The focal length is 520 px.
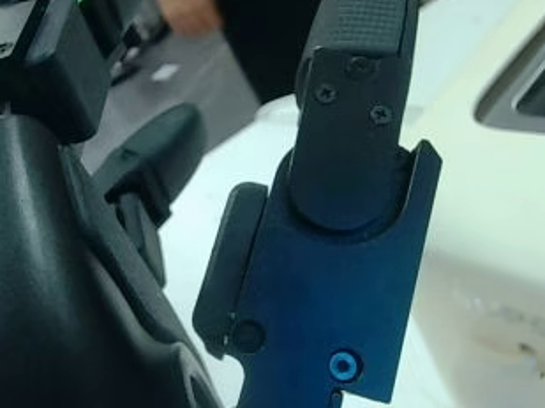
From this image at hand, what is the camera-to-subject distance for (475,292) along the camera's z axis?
12.7cm

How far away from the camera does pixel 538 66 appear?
0.546 ft

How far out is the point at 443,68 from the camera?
42.3cm

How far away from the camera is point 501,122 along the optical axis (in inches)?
5.83

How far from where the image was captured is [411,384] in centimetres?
25.4

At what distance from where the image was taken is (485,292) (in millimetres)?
124
